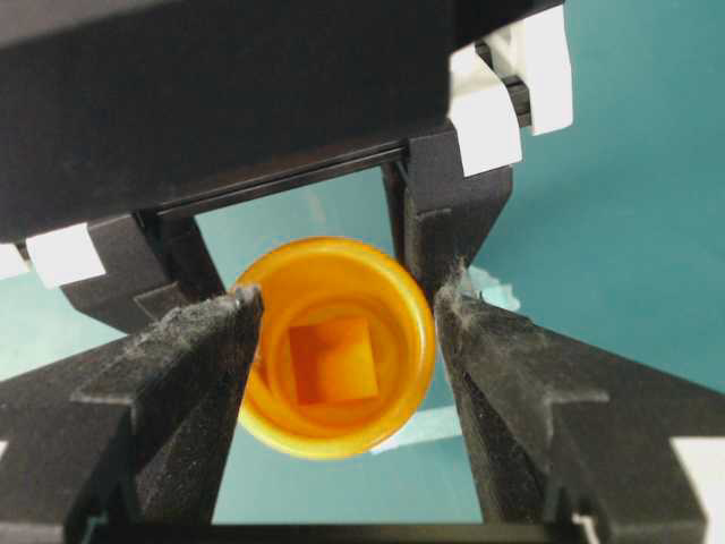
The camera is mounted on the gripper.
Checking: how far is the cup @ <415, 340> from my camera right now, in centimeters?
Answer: 17.9 cm
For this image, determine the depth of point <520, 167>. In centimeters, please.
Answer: 32.1 cm
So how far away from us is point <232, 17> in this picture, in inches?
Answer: 2.6 in
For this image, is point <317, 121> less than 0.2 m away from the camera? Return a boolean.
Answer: true
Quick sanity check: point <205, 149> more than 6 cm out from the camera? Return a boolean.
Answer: true
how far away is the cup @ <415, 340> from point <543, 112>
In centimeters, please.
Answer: 6.2 cm
